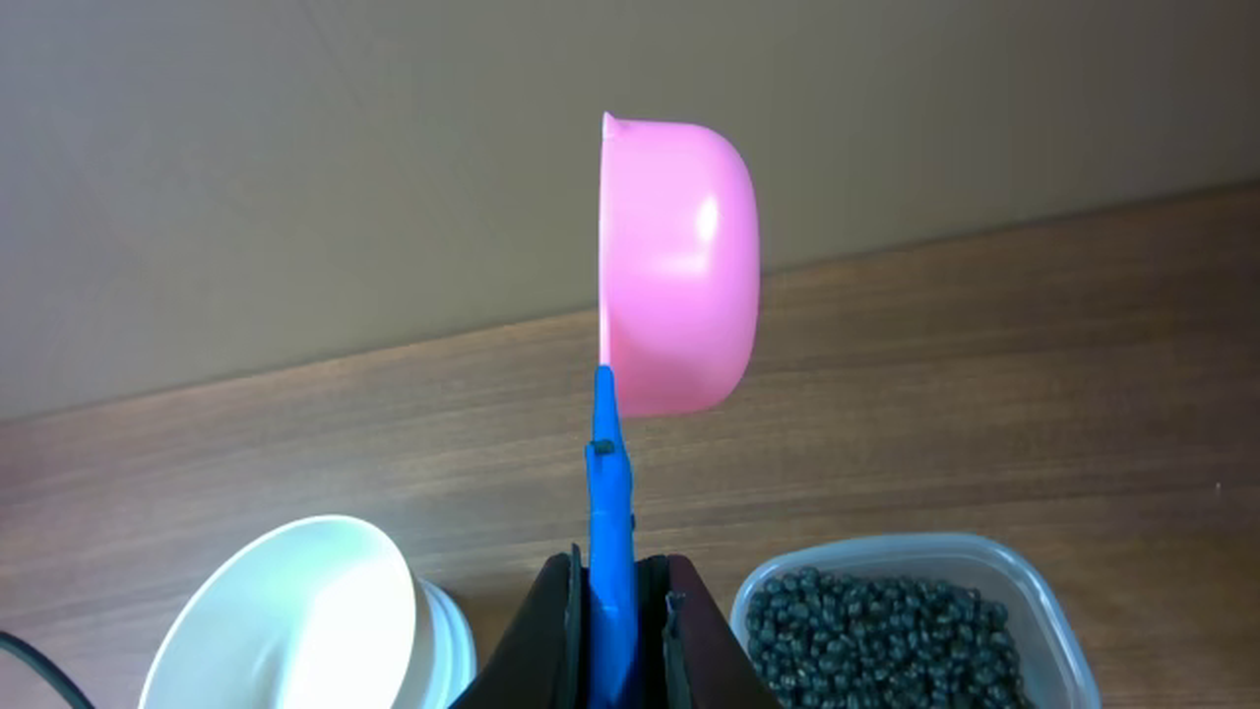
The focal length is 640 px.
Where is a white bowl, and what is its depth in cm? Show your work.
Pixel: (304, 631)
Edge pixels: (182, 612), (457, 612)
Size in pixels = 457 - 182 = 275 px
Physical size ≈ 16.6 cm
Depth = focal length × physical size / size in pixels = 640 × 16.6 / 275 = 38.6 cm
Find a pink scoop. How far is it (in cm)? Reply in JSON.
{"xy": [680, 258], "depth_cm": 13.1}
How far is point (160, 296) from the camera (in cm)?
60.0
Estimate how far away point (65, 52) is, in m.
0.433
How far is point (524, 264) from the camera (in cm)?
58.2
